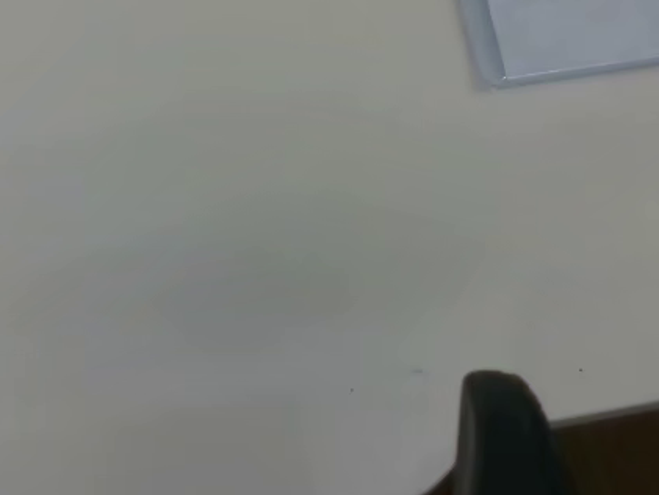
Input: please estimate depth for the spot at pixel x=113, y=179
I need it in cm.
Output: 52 centimeters
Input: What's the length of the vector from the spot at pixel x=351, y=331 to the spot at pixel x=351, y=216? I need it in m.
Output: 0.06 meters
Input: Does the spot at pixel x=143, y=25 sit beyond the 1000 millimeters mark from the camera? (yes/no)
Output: no
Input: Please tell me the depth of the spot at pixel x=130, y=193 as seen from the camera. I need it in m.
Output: 0.52 meters
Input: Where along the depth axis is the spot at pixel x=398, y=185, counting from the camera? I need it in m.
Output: 0.53 meters
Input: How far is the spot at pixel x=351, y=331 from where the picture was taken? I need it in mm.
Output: 494 millimeters
